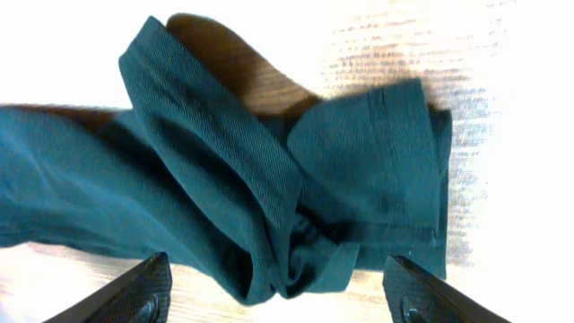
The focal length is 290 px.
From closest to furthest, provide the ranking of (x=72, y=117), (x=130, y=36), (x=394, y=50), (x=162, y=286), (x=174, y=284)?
(x=162, y=286), (x=394, y=50), (x=130, y=36), (x=72, y=117), (x=174, y=284)

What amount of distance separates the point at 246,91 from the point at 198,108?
0.109ft

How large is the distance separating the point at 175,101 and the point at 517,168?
14.2cm

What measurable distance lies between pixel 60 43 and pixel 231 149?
14.4 centimetres

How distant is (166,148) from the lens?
124 millimetres

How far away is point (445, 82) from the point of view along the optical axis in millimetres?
112

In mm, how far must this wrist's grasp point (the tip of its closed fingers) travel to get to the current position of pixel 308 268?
64

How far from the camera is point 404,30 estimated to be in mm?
109

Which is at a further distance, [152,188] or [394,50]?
[152,188]

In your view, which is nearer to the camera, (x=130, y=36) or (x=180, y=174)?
(x=180, y=174)

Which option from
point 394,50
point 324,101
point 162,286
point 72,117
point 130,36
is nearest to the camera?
point 162,286

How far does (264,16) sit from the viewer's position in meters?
0.12

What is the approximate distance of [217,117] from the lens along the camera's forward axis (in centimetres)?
12.0

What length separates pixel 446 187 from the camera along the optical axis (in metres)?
0.13

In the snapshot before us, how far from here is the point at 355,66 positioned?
0.12 metres

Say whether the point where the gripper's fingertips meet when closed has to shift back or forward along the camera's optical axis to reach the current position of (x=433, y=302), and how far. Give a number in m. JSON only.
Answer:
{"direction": "back", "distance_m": 0.028}

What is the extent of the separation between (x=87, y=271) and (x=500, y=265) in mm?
386

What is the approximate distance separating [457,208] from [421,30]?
8.2cm

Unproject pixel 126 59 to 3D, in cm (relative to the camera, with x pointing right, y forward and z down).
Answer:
(-6.9, 12.6, -4.4)

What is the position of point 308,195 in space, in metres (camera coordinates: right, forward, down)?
(0.011, 0.135, 0.016)

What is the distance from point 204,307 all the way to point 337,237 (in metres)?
0.18

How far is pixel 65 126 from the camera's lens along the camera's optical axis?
176mm

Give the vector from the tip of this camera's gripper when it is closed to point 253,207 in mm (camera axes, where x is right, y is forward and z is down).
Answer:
(-13, 31, -14)

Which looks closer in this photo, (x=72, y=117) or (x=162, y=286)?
(x=162, y=286)

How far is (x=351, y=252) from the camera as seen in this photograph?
14.9 cm

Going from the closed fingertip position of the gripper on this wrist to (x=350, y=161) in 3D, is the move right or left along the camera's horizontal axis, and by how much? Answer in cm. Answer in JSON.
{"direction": "right", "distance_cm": 2.8}

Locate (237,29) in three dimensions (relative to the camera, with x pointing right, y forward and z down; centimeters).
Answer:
(-2.1, 13.2, -6.0)
